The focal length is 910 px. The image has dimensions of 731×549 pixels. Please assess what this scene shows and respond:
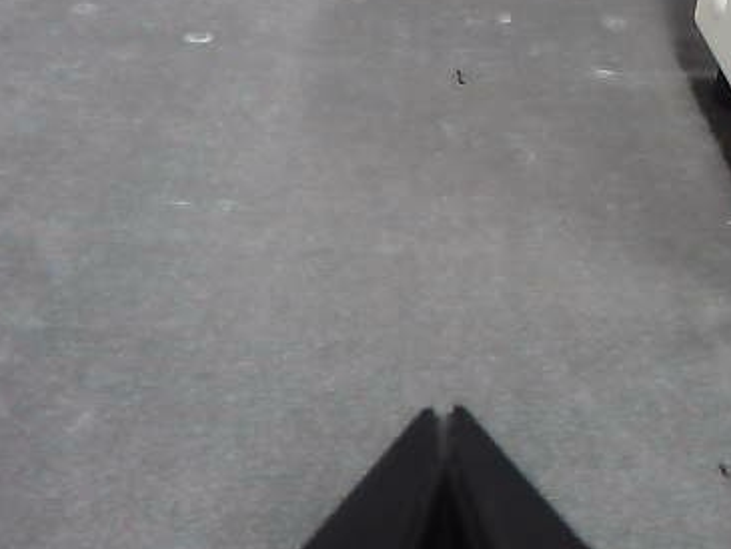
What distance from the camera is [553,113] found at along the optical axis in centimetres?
43.7

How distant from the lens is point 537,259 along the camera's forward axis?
345 mm

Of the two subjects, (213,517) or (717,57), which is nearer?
(213,517)

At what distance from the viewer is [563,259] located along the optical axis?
345 millimetres

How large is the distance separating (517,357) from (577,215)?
0.298 ft

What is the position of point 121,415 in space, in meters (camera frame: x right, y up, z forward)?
(-0.073, -0.042, 0.286)

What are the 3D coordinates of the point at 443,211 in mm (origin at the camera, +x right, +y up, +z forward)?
(32, 26, 371)

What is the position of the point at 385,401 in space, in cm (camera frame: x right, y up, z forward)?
(0.6, -4.0, 28.9)

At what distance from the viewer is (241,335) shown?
313 millimetres

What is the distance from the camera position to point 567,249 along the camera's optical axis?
1.147 ft

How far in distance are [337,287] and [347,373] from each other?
4.4 centimetres

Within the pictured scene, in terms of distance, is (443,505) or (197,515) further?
(197,515)

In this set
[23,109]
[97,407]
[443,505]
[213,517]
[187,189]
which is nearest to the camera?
[443,505]

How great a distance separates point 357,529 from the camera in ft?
0.301

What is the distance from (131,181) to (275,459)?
16.4cm

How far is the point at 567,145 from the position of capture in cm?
41.3

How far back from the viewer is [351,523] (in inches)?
3.69

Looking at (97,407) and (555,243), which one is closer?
(97,407)

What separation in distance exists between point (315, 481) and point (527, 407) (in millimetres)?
70

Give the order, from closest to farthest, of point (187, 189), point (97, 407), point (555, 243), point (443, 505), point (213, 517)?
point (443, 505)
point (213, 517)
point (97, 407)
point (555, 243)
point (187, 189)

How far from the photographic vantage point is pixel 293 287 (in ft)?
1.092

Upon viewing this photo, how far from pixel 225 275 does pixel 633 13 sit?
13.17 inches

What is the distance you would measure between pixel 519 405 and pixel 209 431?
0.311 ft
